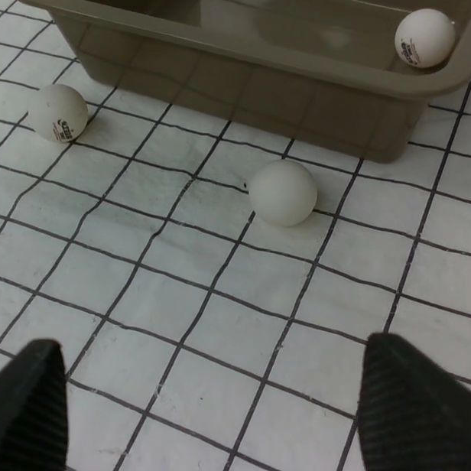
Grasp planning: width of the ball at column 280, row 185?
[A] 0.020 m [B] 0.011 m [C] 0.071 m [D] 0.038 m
D
